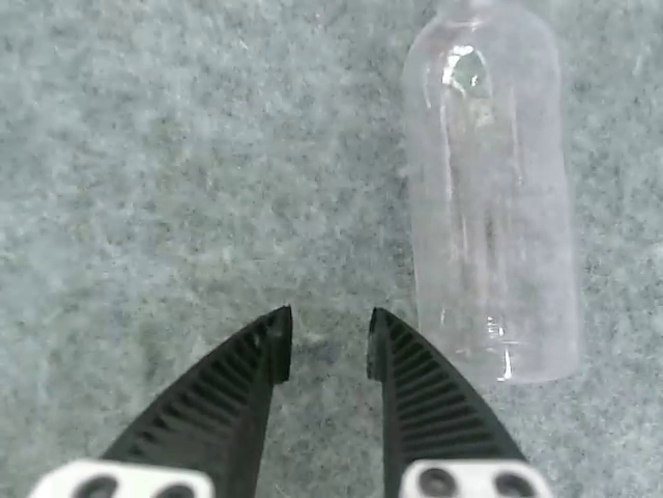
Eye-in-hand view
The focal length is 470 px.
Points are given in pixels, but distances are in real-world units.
From the spot at [184, 307] to the spot at [177, 467] it is 56 mm.
In the real scene, the spot at [123, 119] and the spot at [146, 364] are separated by 66 mm, point to point.
In terms of distance to the camera, between the spot at [123, 119] and the spot at [567, 62] the larger belongs to the spot at [567, 62].
The photo places the spot at [442, 459] at a depth of 83 mm.
The nearer to the camera, of the spot at [177, 467] and the spot at [146, 364], is the spot at [177, 467].
The spot at [194, 176] is at a depth of 131 mm.
Seen from the camera, the spot at [184, 307] lies at a depth of 127 mm.
